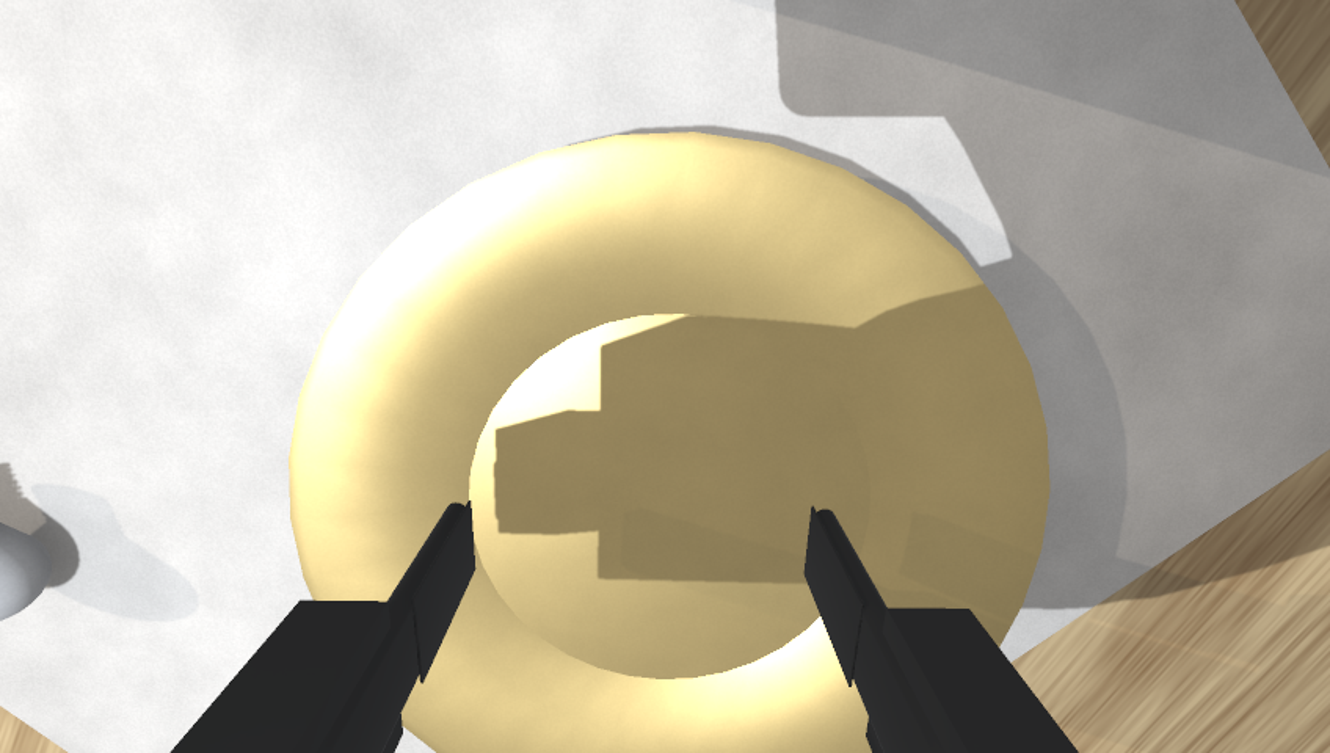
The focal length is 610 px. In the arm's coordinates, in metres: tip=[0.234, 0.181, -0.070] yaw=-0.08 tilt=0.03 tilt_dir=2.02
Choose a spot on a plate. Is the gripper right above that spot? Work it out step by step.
Plate: pixel (667, 443)
Going straight down, the gripper lands at: (643, 500)
Error right in the picture ≈ 0.006 m
Error up in the picture ≈ 0.018 m
Picture right, in the arm's axes = (cos(yaw), sin(yaw)) = (cos(-0.08), sin(-0.08)) = (0.997, -0.080)
Picture up, in the arm's axes = (-sin(yaw), cos(yaw)) = (0.080, 0.997)
Move = error right * picture right + error up * picture up = 0.006 * (0.997, -0.080) + 0.018 * (0.080, 0.997) = (0.007, 0.017) m
Target = tip + move = (0.234, 0.181) + (0.007, 0.017) = (0.241, 0.198) m
Length of the move = sqrt(0.007^2 + 0.017^2) = 0.018 m
Lined up (within 0.02 m)? 0.018 < 0.02, so yes
